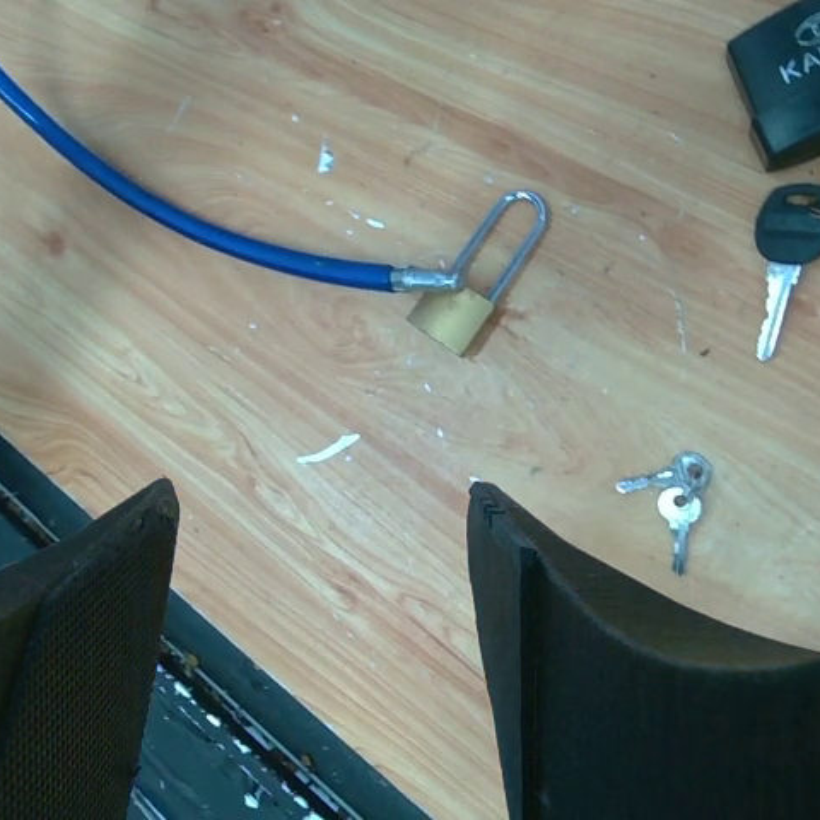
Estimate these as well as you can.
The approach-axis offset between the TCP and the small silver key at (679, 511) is 7.0 centimeters.
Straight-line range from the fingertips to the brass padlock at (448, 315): 17.7 centimeters.
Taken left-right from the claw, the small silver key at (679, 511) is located 13.1 centimeters to the right.
